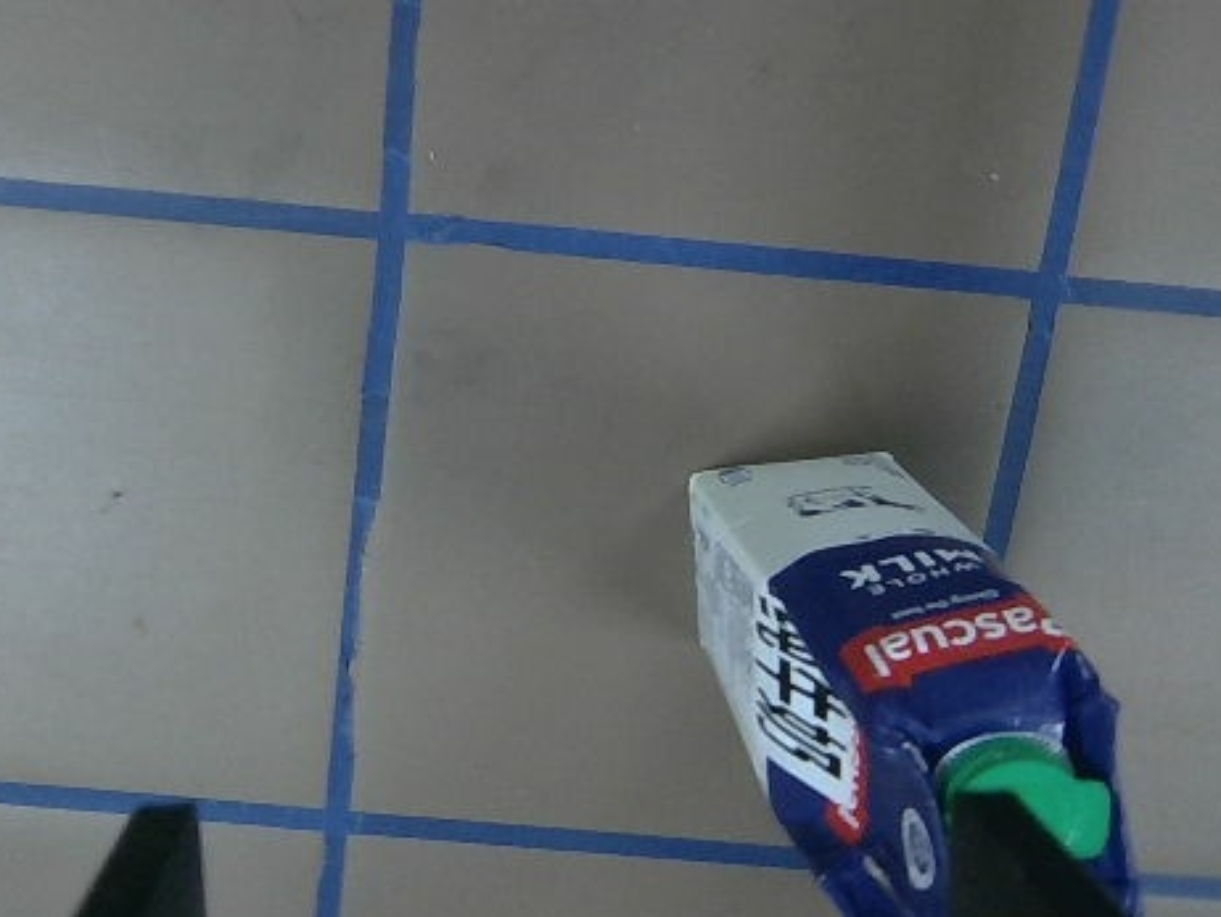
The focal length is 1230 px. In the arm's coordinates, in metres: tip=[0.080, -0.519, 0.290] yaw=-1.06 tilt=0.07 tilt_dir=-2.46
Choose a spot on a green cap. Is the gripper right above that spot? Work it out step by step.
Green cap: at (1018, 765)
Going straight down, the gripper lands at: (505, 404)
Offset right in the image ≈ 0.109 m
Offset up in the image ≈ -0.049 m
Image right, in the arm's axes = (cos(yaw), sin(yaw)) = (cos(-1.06), sin(-1.06)) = (0.489, -0.872)
Image up, in the arm's axes = (-sin(yaw), cos(yaw)) = (0.872, 0.489)
Move = offset right × image right + offset up × image up = 0.109 × (0.489, -0.872) + (-0.049) × (0.872, 0.489) = (0.011, -0.119) m
Target = tip + move = (0.080, -0.519) + (0.011, -0.119) = (0.091, -0.638) m
Distance to move = √(0.011² + (-0.119)²) = 0.120 m
Lined up (within 0.02 m)? 0.120 ≥ 0.02, so no
